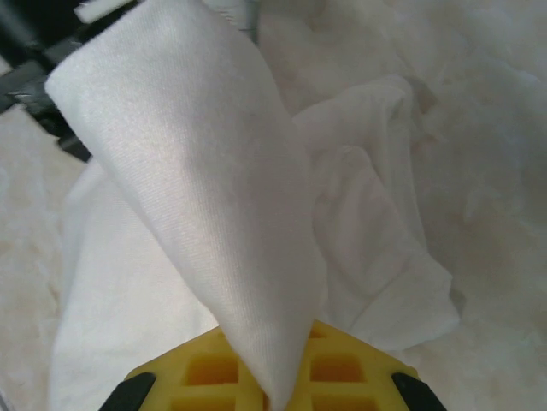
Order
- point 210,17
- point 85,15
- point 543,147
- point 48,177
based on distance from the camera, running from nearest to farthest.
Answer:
point 210,17 < point 85,15 < point 543,147 < point 48,177

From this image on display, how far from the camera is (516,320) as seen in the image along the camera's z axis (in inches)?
7.76

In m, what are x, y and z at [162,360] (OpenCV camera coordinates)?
(-0.023, 0.031, 0.068)

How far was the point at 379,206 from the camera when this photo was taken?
0.686 feet

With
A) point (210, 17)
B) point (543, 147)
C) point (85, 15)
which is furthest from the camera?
point (543, 147)

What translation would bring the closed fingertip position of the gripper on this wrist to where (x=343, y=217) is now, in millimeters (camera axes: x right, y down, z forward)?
(43, -30, 120)

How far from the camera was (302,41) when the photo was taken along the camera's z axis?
215 mm

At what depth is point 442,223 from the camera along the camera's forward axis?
203 millimetres

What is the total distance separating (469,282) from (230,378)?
18.3cm

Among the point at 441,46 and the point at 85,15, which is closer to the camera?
the point at 85,15

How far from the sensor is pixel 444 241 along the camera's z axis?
0.203m

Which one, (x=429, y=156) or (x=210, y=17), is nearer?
(x=210, y=17)

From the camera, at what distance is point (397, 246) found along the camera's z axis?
0.208 meters

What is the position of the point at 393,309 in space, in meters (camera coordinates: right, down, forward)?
(0.075, 0.063, 0.209)

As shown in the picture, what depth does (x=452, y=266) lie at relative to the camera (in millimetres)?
203

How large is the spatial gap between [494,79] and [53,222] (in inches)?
12.29

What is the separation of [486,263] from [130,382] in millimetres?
207

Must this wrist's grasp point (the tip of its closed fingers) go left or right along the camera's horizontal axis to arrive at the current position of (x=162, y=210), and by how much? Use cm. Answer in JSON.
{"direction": "left", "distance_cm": 1.9}

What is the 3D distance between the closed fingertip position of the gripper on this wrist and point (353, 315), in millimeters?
134

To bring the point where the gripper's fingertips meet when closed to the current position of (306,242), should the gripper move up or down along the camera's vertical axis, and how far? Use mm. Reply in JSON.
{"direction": "up", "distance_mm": 28}

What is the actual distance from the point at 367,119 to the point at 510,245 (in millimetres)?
113

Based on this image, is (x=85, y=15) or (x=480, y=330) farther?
(x=480, y=330)

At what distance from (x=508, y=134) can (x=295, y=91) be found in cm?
13.0

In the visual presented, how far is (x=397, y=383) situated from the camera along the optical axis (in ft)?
0.196

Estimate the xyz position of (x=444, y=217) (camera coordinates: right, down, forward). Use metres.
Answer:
(0.104, 0.005, 0.203)

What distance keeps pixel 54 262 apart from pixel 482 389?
0.303m

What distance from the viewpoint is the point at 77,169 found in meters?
0.245
